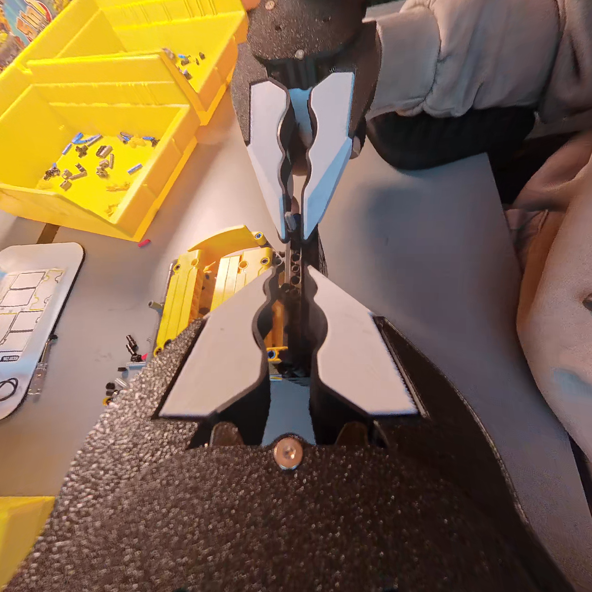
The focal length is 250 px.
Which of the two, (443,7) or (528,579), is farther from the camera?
(443,7)

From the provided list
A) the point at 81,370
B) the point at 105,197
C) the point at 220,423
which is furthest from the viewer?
the point at 105,197

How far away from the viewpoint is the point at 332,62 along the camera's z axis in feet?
0.504

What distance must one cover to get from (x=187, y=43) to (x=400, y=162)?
1.595ft

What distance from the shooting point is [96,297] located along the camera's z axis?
312mm

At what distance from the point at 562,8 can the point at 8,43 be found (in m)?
0.708

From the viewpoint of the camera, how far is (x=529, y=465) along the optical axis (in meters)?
0.179

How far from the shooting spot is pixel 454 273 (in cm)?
23.9

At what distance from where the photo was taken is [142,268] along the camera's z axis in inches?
12.43

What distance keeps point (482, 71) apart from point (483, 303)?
220mm

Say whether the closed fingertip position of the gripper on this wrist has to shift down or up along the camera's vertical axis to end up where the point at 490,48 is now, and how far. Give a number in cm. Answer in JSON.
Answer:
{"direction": "up", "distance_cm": 20.8}

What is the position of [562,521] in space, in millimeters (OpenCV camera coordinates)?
(178, 151, 166)

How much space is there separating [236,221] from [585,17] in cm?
35.9

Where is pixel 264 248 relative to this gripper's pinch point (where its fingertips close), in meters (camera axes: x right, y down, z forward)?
(-0.023, -0.020, 0.026)

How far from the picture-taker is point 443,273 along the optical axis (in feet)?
0.791

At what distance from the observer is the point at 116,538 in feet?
0.135

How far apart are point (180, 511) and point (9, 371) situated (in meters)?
0.396

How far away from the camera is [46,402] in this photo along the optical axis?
27.2cm

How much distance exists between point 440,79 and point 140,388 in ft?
1.102

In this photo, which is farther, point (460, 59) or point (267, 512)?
point (460, 59)

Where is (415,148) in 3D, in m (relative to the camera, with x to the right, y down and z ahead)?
(0.133, -0.165, 0.278)

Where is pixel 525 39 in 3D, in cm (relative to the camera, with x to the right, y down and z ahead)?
(20.4, -22.9, 22.1)

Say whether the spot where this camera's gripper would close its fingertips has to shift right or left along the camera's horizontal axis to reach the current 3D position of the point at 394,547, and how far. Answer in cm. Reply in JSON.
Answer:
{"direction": "right", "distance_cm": 1.6}

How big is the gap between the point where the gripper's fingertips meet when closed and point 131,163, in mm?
403

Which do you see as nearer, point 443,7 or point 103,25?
point 443,7

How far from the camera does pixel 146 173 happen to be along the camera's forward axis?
300 mm

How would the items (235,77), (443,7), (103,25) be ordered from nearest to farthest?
(235,77) < (443,7) < (103,25)
